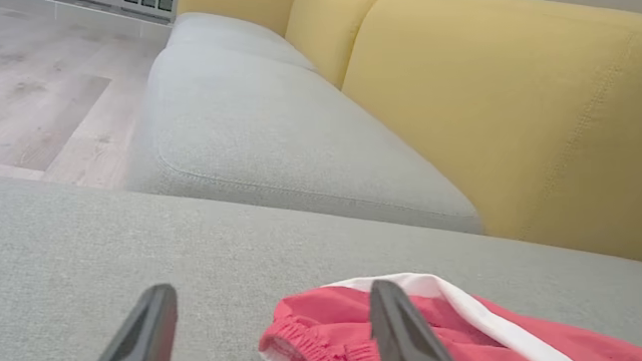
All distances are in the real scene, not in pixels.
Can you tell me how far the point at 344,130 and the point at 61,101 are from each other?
4.059 feet

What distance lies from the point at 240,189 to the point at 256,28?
1.81m

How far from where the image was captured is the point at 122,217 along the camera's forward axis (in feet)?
1.29

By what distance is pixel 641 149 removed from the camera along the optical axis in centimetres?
74.4

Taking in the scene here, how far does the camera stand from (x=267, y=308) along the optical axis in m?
0.33

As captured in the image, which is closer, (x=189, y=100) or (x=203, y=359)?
(x=203, y=359)

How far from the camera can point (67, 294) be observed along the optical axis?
28.8 centimetres

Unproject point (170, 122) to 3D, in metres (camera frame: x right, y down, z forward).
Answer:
(-0.238, -0.091, 0.760)

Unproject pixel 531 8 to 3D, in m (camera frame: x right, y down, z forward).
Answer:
(0.362, -0.298, 0.913)

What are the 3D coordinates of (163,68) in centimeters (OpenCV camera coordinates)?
(-36.8, -26.0, 112.7)

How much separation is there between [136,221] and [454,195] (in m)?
0.57

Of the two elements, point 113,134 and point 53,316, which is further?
point 113,134

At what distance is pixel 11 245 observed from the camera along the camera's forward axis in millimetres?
318

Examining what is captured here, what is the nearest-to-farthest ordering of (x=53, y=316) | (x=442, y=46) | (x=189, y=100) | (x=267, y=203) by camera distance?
(x=53, y=316) < (x=267, y=203) < (x=189, y=100) < (x=442, y=46)

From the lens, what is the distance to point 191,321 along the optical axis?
0.971 ft

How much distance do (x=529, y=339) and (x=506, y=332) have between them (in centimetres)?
1.4

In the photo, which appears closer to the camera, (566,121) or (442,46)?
(566,121)

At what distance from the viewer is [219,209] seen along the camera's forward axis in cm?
45.9

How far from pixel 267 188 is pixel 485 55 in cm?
51.7

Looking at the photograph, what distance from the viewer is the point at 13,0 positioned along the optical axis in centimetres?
291.6

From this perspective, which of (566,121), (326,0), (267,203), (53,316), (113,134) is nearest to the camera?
(53,316)

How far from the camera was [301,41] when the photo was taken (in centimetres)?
219.5

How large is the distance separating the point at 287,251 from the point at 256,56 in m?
1.13
